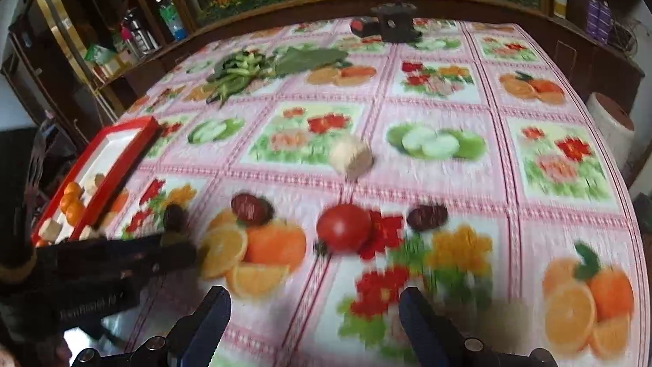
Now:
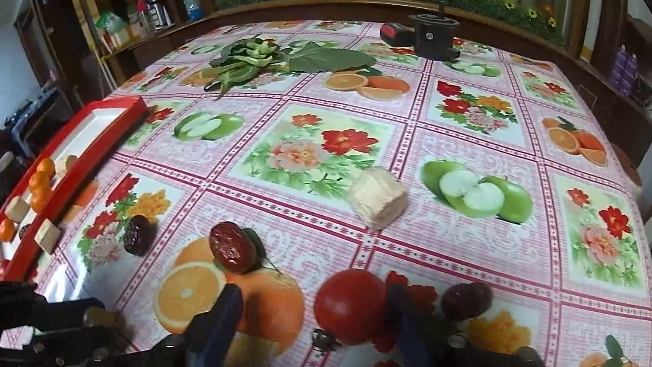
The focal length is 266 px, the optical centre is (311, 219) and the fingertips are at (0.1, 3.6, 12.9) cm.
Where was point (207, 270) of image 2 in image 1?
[231, 230]
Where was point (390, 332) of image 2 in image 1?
[372, 247]
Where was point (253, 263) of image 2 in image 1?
[266, 217]
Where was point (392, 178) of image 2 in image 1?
[363, 143]
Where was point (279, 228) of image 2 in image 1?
[282, 191]
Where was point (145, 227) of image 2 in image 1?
[178, 212]
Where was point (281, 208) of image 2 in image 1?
[282, 177]
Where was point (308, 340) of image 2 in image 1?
[311, 260]
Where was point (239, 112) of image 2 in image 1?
[240, 115]
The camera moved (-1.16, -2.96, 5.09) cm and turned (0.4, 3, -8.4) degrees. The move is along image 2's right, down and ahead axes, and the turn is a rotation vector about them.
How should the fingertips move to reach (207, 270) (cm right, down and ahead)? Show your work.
Same point in image 1: (231, 230)
Lens distortion: too large to triangulate
Estimated depth ≈ 14.2 cm
Right of the camera ≈ -6.0 cm
Down from the camera ≈ 3.0 cm
From the fingertips = (right, down, depth) − fingertips = (-6.0, 3.0, 14.2) − (0.1, 3.6, 12.9) = (-6.1, -0.6, 1.3) cm
Between the fingers? no
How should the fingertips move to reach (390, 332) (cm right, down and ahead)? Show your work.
Same point in image 1: (372, 247)
Lens distortion: too large to triangulate
Estimated depth ≈ 11.2 cm
Right of the camera ≈ 3.7 cm
Down from the camera ≈ 5.3 cm
From the fingertips = (right, down, depth) − fingertips = (3.7, 5.3, 11.2) − (0.1, 3.6, 12.9) = (3.6, 1.7, -1.7) cm
Between the fingers? maybe
